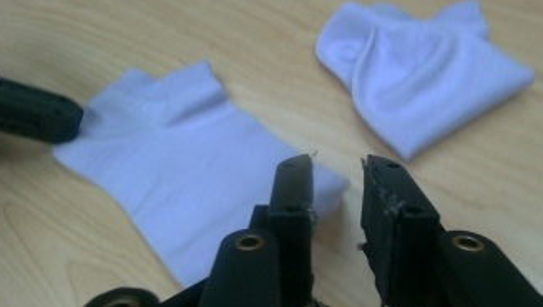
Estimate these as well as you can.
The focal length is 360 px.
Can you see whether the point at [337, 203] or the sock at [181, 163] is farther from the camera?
sock at [181, 163]

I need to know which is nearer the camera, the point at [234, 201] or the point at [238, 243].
point at [238, 243]

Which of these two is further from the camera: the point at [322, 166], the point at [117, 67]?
point at [117, 67]

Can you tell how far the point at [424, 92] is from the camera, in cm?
18.1

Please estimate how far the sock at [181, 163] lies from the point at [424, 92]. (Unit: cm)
13.1

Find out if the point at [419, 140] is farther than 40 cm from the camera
no

